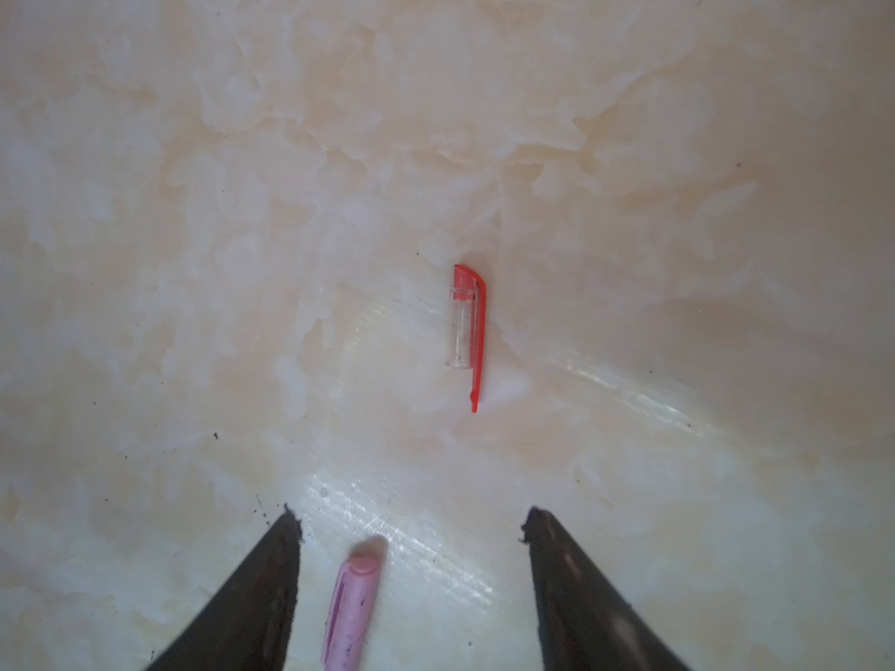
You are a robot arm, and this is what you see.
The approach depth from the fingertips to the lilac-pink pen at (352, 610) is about 3 cm.
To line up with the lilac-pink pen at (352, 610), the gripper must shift left.
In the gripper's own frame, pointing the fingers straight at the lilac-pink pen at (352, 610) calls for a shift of 2 cm to the left and 9 cm down.
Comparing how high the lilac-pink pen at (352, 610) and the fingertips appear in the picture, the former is lower.
